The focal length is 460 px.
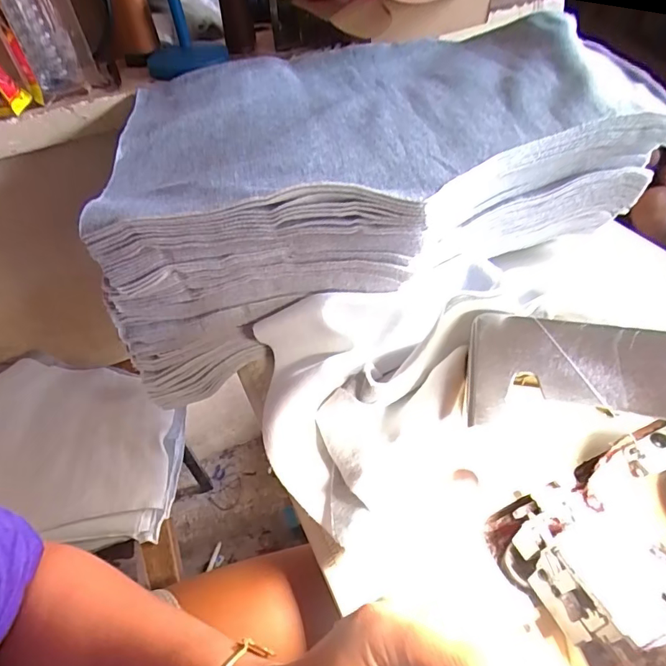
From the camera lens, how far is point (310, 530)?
0.373 m

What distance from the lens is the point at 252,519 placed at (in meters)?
1.120

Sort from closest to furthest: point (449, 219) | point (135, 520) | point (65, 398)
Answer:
point (449, 219) → point (135, 520) → point (65, 398)

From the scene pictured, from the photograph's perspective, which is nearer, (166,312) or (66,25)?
(166,312)

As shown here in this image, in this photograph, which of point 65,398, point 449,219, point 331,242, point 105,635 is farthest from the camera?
point 65,398

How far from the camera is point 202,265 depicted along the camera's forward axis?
40.1 cm

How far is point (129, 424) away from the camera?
73.0cm

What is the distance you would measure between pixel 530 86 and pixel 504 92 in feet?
0.083

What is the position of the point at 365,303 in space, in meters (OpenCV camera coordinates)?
(0.030, -0.028, 0.435)

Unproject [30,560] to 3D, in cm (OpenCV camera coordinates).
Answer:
(-19.1, 14.4, 28.7)

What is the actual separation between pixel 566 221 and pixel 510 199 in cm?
9.1

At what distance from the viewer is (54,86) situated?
583mm

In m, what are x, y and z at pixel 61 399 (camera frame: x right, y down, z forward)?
(-0.453, 0.111, 0.766)

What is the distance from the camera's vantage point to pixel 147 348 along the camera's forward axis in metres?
0.477

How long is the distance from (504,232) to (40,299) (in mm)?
689

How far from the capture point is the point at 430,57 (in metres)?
0.649

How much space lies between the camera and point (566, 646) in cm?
30.8

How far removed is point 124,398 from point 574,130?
2.380ft

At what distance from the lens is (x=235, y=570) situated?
0.466 m

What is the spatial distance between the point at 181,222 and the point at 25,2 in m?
0.380

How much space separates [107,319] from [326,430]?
0.532 m

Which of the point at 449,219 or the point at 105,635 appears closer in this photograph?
the point at 105,635

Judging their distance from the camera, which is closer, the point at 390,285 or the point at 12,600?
the point at 12,600
